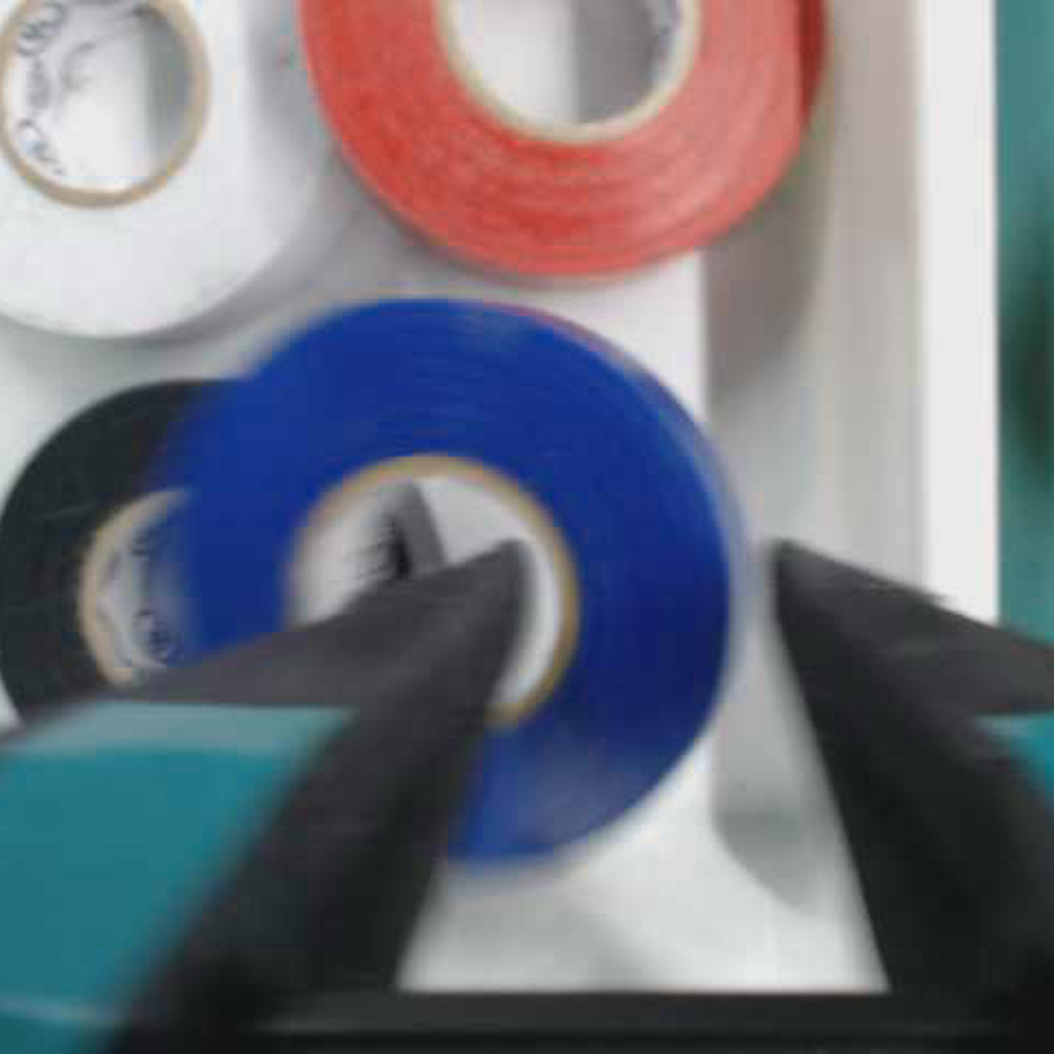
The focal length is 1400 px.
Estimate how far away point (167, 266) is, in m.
0.212
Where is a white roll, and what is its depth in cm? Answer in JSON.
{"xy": [84, 218], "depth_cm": 21.3}
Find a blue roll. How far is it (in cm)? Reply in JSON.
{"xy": [640, 670], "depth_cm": 14.6}
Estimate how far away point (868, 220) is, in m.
0.197
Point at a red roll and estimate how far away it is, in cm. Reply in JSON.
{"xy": [655, 181], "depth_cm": 19.5}
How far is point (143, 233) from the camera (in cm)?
21.2
